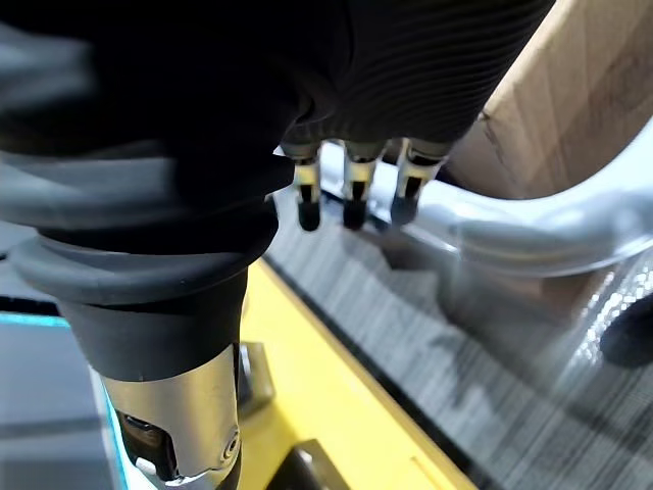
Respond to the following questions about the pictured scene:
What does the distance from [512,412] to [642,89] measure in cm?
48.0

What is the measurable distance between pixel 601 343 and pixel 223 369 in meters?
0.573

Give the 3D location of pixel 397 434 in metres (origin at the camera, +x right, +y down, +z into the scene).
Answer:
(0.106, 0.240, 0.423)

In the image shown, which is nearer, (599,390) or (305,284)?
(599,390)

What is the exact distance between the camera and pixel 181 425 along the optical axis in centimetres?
7.3

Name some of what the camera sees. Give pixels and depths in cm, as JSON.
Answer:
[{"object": "cardboard box", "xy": [571, 91], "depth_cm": 16.9}]

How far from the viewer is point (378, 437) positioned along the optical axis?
0.417 meters

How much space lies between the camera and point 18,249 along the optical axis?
0.052 m

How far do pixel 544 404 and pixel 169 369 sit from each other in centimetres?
58.1

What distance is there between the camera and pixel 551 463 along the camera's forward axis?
44.7cm

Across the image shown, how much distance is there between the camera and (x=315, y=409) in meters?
0.480

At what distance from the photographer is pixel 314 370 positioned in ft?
1.631

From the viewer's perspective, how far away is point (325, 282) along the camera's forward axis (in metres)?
0.763

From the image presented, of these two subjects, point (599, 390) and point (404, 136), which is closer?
point (404, 136)

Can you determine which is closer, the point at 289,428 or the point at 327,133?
the point at 327,133

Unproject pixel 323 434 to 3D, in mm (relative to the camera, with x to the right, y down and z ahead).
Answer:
(6, 263, 463)

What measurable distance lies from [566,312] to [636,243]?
0.457 m

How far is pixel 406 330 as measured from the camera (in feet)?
2.022
